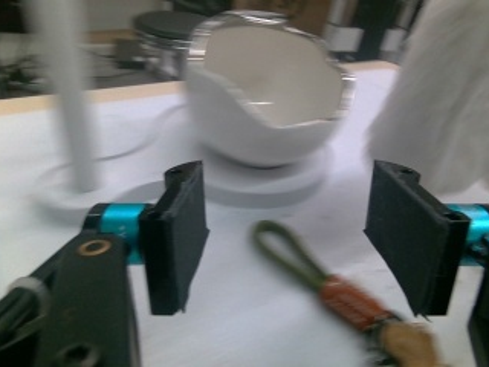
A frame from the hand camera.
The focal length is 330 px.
Where along the depth axis is the keychain, counting from the camera? Answer in a sentence. -> Judging by eye, the keychain is 17.7 cm from the camera.
Where along the depth axis is the orange tag, counting from the camera? Answer in a sentence. -> Judging by eye, the orange tag is 19.5 cm from the camera.
Where along the depth axis is the white bowl, counting from the camera? Answer in a sentence. -> Judging by eye, the white bowl is 31.5 cm from the camera.
